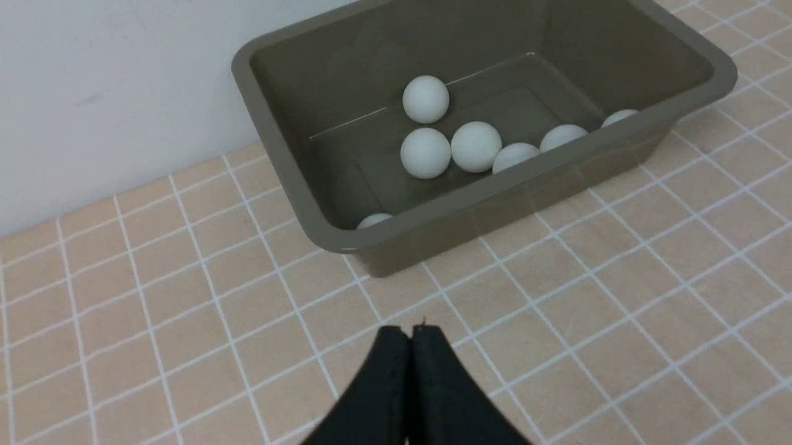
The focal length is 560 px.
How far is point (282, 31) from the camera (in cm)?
43.6
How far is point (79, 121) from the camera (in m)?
0.426
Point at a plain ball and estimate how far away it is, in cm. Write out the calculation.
Pixel: (424, 97)
Endpoints: (403, 99), (449, 99)
Span in the image = 449 - 403 = 46 px
Physical span: about 3.9 cm
Distance = focal length * physical span / span in the image = 560 * 3.9 / 46 = 47.5 cm
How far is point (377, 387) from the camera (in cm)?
8.9
